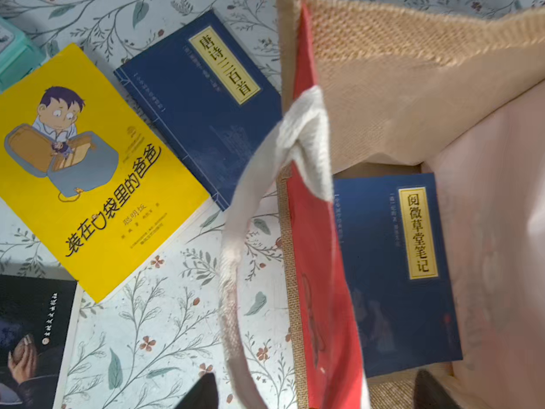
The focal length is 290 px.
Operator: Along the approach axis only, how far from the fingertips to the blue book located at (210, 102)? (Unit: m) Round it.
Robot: 0.29
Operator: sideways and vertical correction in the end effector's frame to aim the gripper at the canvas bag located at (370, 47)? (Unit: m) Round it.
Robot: 0.03 to the right, then 0.09 up
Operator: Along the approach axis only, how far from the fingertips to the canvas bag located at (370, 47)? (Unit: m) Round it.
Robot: 0.08
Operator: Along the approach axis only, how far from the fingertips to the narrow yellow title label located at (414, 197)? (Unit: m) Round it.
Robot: 0.22
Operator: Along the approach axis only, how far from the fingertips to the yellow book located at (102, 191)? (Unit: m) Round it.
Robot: 0.21
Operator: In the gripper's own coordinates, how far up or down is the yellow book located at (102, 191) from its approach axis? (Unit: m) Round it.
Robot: 0.02 down
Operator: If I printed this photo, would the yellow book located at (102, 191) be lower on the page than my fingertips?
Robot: no
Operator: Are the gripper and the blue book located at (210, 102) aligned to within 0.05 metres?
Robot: no
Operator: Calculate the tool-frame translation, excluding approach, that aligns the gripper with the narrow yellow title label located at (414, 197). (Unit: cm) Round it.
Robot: 11 to the right, then 3 down
